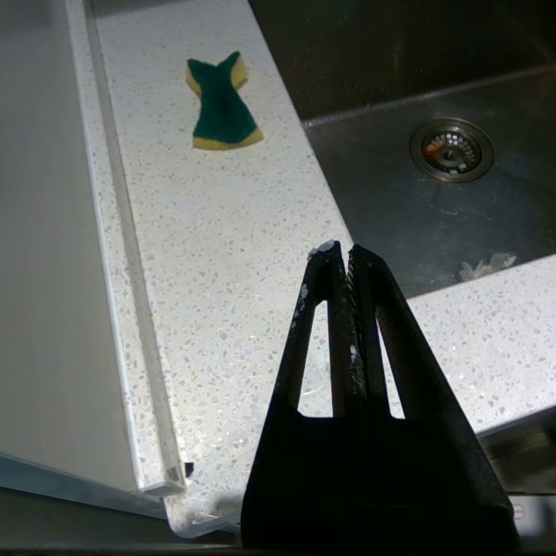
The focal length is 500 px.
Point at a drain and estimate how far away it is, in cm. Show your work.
Position in the image: (451, 145)
Opposite edges: (411, 150), (493, 150)
Size in pixels = 493 − 411 = 82 px
Physical size ≈ 11.5 cm
Distance from the camera = focal length × physical size ÷ size in pixels = 500 × 11.5 ÷ 82 = 70.1 cm
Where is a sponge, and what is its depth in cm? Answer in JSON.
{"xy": [228, 130], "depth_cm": 41.6}
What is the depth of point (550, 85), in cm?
74.7
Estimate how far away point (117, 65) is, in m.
0.451
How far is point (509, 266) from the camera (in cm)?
60.8
